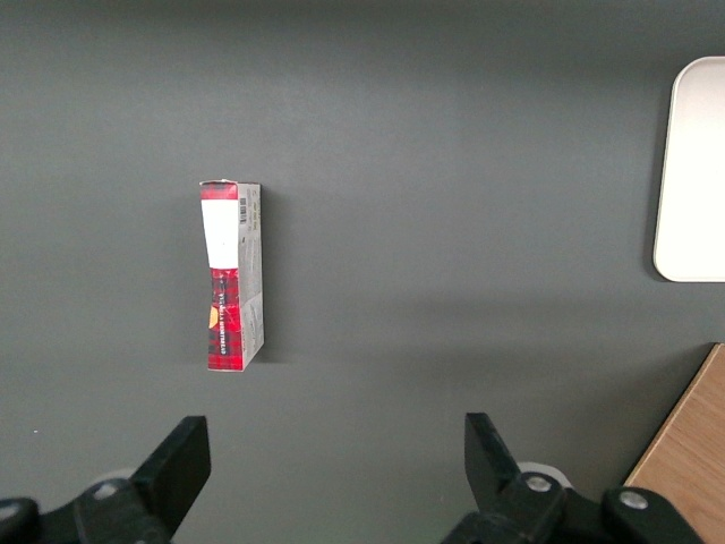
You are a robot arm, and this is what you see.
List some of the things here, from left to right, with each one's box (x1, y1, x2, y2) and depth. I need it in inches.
red and white box: [201, 179, 264, 371]; 17.5 in
brown wooden board: [625, 343, 725, 543]; 21.5 in
white tray: [654, 57, 725, 282]; 21.6 in

